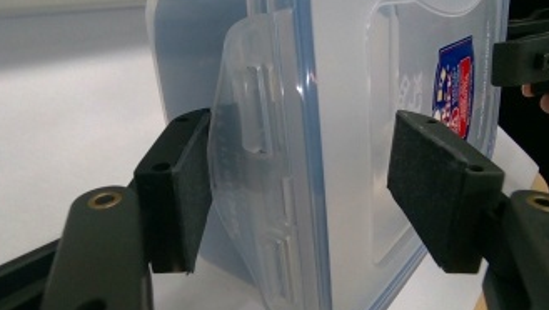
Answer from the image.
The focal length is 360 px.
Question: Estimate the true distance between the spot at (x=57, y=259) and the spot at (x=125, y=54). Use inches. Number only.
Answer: 7.7

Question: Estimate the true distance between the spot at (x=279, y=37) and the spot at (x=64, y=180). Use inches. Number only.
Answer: 5.4

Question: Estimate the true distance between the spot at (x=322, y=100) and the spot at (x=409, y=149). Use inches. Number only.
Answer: 1.1

